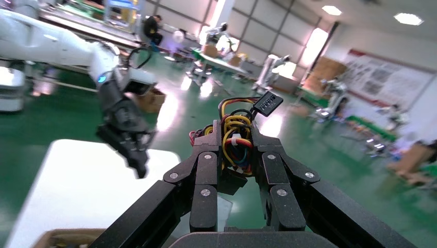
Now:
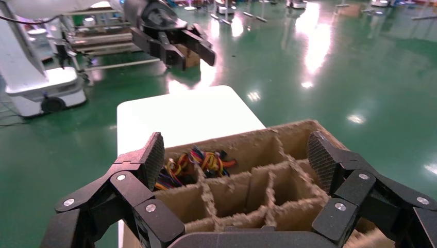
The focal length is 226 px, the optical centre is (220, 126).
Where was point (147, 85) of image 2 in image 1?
[97, 116]
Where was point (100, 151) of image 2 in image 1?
[8, 174]
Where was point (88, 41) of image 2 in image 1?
hidden
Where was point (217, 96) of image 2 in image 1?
[161, 159]
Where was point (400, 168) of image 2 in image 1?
out of view
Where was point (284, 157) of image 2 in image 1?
out of view
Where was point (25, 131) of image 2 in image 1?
out of view
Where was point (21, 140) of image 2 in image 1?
out of view
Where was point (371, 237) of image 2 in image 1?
out of view
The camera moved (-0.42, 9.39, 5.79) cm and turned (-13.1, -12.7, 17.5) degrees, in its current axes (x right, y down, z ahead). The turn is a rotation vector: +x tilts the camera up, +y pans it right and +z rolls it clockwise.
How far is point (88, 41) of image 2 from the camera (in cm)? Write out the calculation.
In image 1: hidden, so can't triangulate
Depth by eye ~ 228.7 cm
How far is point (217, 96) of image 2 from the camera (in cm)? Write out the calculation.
In image 1: (161, 159)
Lens distortion: small
Without the rotation = (161, 159) rotated by (13.1, 12.7, -17.5) degrees = (217, 116)
Parallax in y = 116 - 96 = 20 px
Pixels from centre = 116 - 126 = -10 px
Depth = (focal length * move down - pixels from centre * move ahead) / parallax = (226 * 9.39 - (-10) * 5.79) / 20 = (2122.14 - (-57.9)) / 20 = 2180.04 / 20 = 109.0 cm
